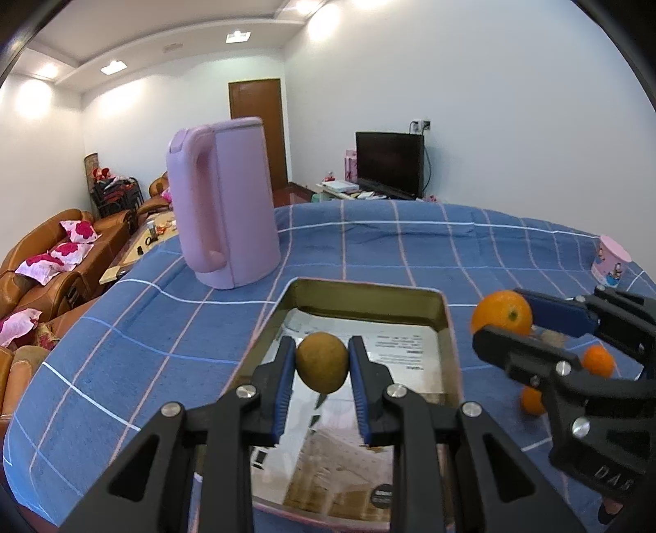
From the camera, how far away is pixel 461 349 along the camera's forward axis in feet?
0.691

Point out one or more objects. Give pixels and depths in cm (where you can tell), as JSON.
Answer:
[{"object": "printed paper", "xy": [393, 348], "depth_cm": 22.1}, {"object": "pink cup", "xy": [611, 261]}, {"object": "open tin", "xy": [369, 288], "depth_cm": 23.5}, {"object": "pink kettle", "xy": [223, 205], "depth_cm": 26.6}, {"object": "sofa", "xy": [39, 235]}, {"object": "TV", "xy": [389, 164], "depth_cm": 167.0}]

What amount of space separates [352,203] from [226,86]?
4.190 metres

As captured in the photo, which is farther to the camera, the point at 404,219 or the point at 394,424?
the point at 404,219

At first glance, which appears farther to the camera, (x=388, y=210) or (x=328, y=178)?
(x=328, y=178)

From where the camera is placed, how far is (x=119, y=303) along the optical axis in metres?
0.248

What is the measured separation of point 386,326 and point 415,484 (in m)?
0.208

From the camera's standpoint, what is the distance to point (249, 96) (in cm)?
316.7

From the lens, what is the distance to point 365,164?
192.6 centimetres

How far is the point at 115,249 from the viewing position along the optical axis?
1.919 m

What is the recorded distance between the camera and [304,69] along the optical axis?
8.437 feet

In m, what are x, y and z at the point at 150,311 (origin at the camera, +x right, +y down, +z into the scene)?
(-0.214, 0.039, 0.260)

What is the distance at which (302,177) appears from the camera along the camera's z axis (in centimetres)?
375.1

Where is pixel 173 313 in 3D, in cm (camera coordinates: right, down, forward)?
(-18.3, 4.1, 27.1)

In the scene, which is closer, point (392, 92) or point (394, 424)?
point (394, 424)

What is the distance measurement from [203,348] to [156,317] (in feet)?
0.294

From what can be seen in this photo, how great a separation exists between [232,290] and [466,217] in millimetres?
396

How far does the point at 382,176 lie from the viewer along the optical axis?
1.799 metres
